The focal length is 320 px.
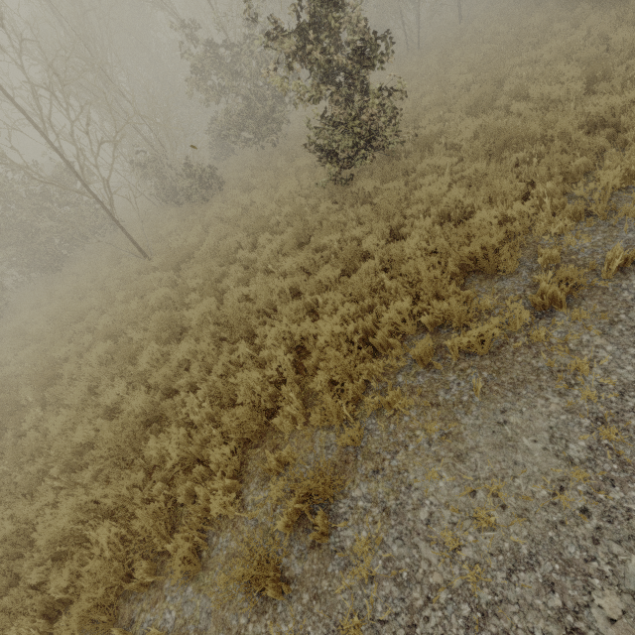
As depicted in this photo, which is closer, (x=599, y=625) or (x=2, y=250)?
(x=599, y=625)

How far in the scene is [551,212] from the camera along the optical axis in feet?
17.7

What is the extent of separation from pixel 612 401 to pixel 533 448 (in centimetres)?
90

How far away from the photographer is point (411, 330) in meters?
4.73

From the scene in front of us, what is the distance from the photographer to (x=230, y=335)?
22.2 ft

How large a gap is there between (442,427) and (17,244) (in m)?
21.3

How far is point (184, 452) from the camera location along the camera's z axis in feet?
15.3

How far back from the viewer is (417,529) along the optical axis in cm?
302

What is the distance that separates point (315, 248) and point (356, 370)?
413 centimetres

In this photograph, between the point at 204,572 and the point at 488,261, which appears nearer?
the point at 204,572

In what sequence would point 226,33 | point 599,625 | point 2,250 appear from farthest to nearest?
1. point 2,250
2. point 226,33
3. point 599,625

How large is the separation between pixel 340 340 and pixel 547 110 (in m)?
8.30

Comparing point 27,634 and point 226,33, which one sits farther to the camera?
point 226,33

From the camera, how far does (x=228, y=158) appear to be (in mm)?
20016

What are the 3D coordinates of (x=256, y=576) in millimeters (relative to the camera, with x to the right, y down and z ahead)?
(-577, 2453, 3002)

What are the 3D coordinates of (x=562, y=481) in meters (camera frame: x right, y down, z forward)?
(2.18, 1.46, 2.83)

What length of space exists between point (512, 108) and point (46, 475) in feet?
43.0

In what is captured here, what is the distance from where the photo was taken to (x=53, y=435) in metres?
6.50

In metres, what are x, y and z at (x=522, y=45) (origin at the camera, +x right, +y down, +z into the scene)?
(7.70, -10.24, 11.94)

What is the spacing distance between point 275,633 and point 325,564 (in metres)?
0.70

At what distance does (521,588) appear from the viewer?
248 centimetres

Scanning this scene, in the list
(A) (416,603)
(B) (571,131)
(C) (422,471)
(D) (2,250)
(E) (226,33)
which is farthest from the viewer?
(D) (2,250)

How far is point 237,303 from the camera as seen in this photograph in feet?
23.1
